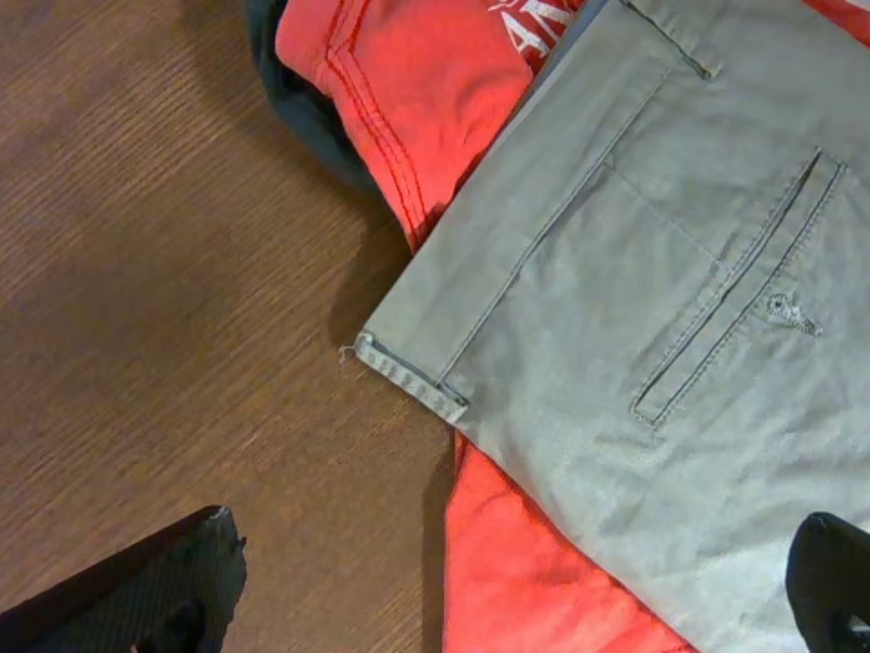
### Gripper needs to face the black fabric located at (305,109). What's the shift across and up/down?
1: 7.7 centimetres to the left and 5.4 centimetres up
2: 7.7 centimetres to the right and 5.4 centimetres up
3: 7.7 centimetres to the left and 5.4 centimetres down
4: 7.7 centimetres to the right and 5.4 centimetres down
1: 7.7 centimetres to the left and 5.4 centimetres up

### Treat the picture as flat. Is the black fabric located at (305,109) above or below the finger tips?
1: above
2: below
1: above

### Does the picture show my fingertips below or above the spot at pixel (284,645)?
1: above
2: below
1: above

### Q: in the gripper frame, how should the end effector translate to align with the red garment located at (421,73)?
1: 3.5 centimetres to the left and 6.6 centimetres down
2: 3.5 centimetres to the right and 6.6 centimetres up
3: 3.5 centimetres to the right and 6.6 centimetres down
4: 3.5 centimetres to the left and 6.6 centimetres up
4: 3.5 centimetres to the left and 6.6 centimetres up

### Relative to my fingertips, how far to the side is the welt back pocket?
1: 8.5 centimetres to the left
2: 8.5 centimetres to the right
2: 8.5 centimetres to the right

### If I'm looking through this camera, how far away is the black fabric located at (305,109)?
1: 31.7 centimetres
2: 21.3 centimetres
2: 21.3 centimetres

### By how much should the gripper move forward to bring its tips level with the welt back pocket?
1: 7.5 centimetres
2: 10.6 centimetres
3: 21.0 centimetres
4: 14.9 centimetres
4: 14.9 centimetres

